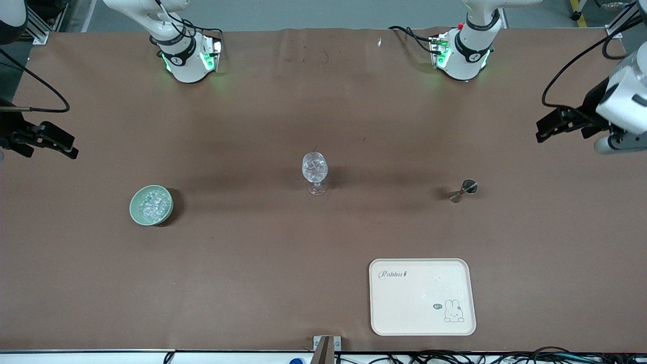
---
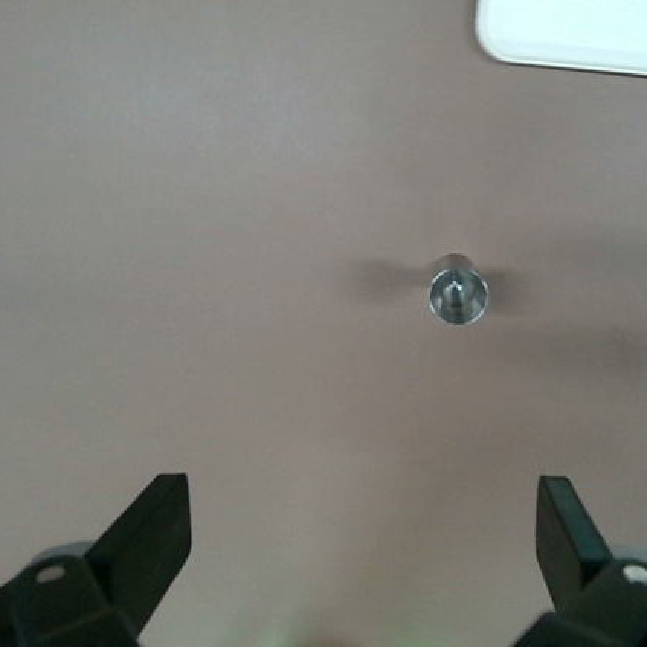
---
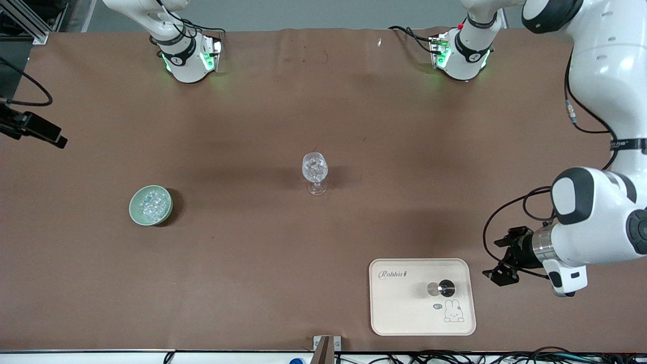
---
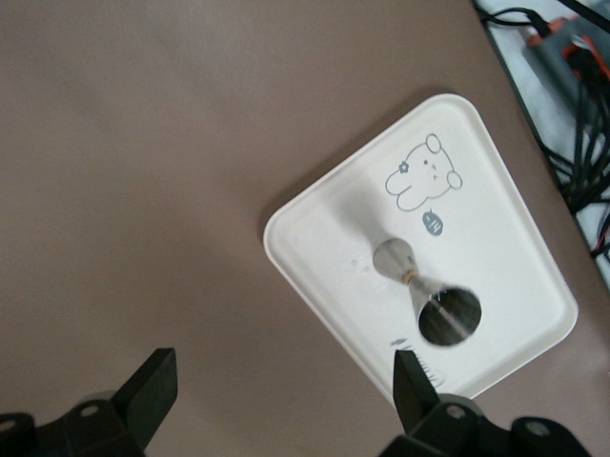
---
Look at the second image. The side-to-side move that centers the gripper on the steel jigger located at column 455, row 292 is 5.5 cm to the right.
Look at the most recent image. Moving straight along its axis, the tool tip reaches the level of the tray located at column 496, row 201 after 19.6 cm.
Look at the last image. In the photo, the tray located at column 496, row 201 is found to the right of the gripper.
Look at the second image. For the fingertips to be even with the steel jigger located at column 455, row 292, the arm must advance 32.8 cm.
